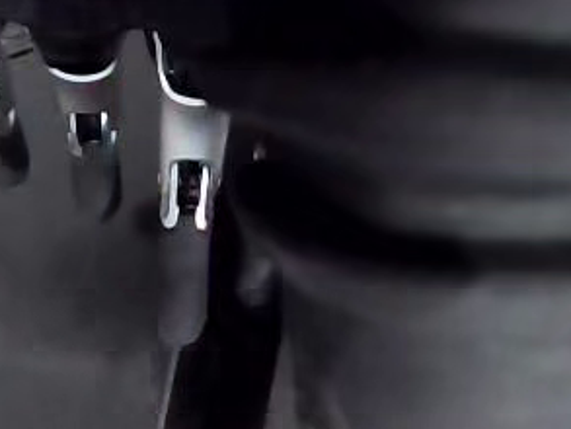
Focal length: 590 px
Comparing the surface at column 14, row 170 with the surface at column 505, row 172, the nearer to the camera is the surface at column 505, row 172.
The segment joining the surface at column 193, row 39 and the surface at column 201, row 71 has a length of three millimetres.
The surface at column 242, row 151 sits one hundred thirty-six millimetres from the camera.
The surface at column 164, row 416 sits one hundred thirty-four millimetres from the camera.
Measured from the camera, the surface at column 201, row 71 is sixty-three millimetres away.
